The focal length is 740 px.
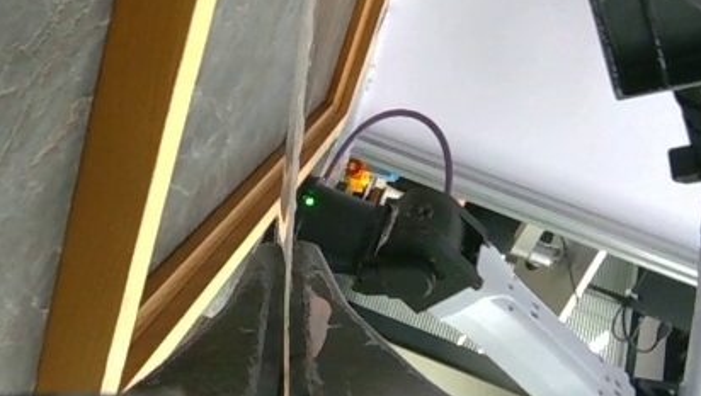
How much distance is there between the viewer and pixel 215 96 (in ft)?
0.940

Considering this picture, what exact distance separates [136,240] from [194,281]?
118 millimetres

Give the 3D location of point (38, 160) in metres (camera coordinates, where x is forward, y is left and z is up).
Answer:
(0.164, 0.072, 0.009)

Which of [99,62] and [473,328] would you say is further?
[473,328]

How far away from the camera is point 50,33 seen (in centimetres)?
14.8

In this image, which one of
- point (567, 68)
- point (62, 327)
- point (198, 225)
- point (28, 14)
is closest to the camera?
point (28, 14)

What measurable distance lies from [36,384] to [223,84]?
0.134 m

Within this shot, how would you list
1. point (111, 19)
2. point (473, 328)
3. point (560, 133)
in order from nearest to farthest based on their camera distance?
point (111, 19), point (473, 328), point (560, 133)

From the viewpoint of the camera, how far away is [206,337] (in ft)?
0.298

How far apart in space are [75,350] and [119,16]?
0.099 meters

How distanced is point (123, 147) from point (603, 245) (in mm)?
831

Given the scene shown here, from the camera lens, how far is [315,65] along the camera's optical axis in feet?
1.671

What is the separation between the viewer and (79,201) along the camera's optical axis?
0.626 ft

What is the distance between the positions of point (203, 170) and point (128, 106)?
13.0 centimetres

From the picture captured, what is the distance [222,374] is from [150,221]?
125 mm

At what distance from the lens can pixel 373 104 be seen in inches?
35.60

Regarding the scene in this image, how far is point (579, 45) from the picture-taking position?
2.499 feet

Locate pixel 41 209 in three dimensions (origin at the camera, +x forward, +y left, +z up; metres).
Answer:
(0.176, 0.076, -0.003)

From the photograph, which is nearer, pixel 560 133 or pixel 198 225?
pixel 198 225

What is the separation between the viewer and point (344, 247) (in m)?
0.576

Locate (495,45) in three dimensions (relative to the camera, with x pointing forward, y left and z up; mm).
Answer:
(797, -155, 166)

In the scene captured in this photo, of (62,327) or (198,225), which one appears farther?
(198,225)

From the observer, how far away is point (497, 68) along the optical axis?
822 mm
